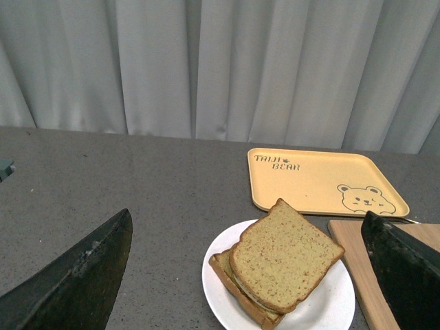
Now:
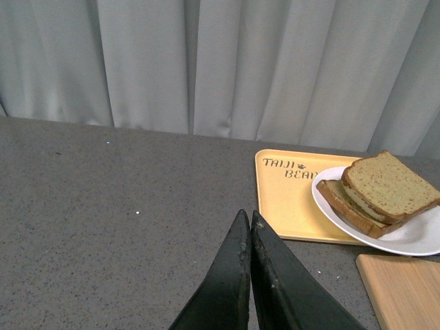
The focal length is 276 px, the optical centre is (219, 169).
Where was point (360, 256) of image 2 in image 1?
[330, 221]
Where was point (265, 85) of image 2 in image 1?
[254, 95]
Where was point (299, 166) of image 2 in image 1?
[284, 160]
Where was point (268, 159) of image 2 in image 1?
[258, 156]
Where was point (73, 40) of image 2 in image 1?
[97, 63]
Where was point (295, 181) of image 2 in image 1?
[281, 172]
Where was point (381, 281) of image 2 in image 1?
[346, 237]
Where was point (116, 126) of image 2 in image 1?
[130, 133]
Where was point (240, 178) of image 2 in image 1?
[236, 170]
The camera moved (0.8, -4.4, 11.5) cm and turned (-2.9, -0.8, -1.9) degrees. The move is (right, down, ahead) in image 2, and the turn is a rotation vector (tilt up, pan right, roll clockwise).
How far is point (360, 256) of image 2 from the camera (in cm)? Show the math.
In image 1: (330, 221)
Lens distortion: small
Without the rotation = (330, 221) rotated by (2.9, 0.8, 1.9) degrees = (332, 211)
Disparity in y = 211 - 256 = -45 px
Pixels from centre = 211 - 169 = 42 px
Depth = (focal length * move down - pixels from centre * move ahead) / disparity = (276 * (-4.4) - 42 * 11.5) / (-45) = (-1214.4 - 483) / (-45) = -1697.4 / (-45) = 37.7 cm
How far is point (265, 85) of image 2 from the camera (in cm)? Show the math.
In image 1: (254, 95)
Lens distortion: small
Without the rotation = (254, 95) rotated by (2.9, 0.8, 1.9) degrees = (261, 81)
Disparity in x = 261 - 265 = -4 px, too small to triangulate
Estimated depth: about 55.1 cm
